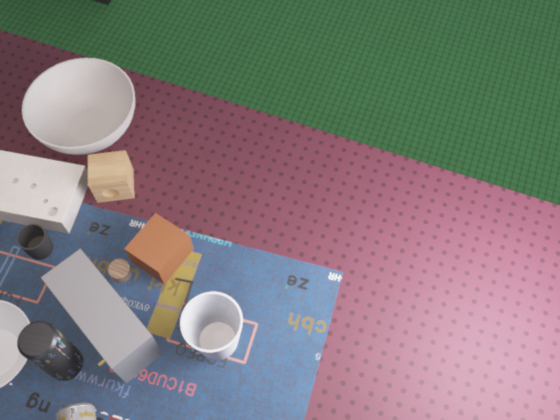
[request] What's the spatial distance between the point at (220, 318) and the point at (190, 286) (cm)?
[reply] 7.7 cm.
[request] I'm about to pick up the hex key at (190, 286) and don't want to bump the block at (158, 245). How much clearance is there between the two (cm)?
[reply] 0.7 cm.
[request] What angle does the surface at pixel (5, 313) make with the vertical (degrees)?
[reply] 38°.
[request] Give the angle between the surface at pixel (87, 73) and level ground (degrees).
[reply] 65°.
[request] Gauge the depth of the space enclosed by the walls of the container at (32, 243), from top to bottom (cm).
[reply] 3.9 cm.
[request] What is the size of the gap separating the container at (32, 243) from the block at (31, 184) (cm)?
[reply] 1.3 cm.
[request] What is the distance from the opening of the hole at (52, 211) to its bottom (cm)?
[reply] 1.0 cm.
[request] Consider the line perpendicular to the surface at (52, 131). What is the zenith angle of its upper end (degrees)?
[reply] 43°.
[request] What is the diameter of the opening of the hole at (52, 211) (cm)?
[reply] 1.7 cm.
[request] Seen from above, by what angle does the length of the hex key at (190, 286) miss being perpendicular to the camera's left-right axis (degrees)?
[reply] 13°.
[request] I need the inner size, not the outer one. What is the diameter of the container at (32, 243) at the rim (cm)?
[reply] 4.1 cm.
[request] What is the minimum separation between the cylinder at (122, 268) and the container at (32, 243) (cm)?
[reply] 10.5 cm.
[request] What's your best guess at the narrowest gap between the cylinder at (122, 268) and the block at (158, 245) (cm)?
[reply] 0.6 cm.
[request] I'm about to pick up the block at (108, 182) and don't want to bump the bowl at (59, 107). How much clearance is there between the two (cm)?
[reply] 0.9 cm.
